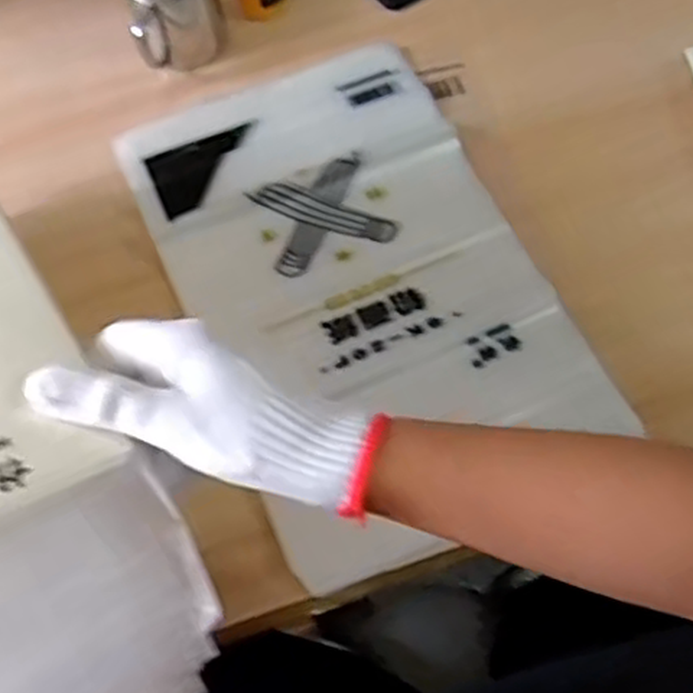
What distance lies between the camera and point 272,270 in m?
0.71

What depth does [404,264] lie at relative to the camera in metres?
0.71

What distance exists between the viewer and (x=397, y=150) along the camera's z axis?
0.75 m

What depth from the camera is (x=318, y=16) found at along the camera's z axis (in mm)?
845

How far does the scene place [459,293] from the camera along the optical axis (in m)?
0.69

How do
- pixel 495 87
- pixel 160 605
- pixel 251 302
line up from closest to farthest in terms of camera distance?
1. pixel 160 605
2. pixel 251 302
3. pixel 495 87

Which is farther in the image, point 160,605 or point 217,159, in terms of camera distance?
point 217,159

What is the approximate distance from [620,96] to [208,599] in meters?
0.62

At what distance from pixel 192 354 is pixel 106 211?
1.332 ft

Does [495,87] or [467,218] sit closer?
[467,218]

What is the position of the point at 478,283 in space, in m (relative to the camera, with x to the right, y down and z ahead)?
(0.110, -0.052, 0.693)

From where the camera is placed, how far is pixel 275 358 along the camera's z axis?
673 millimetres

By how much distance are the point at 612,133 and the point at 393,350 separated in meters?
0.29

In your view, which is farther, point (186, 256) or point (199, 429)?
point (186, 256)

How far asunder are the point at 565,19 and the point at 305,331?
0.41 m

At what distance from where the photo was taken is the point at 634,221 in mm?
723

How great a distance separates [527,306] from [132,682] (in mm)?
455

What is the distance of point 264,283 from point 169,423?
1.191 ft

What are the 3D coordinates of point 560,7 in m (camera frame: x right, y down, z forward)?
(0.210, -0.331, 0.814)

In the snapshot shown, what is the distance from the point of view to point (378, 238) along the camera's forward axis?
724 millimetres

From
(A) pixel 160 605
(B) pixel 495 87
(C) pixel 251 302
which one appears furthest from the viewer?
(B) pixel 495 87

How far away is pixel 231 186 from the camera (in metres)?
0.74

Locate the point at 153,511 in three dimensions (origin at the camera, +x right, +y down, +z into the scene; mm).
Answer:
(-79, 68, 345)
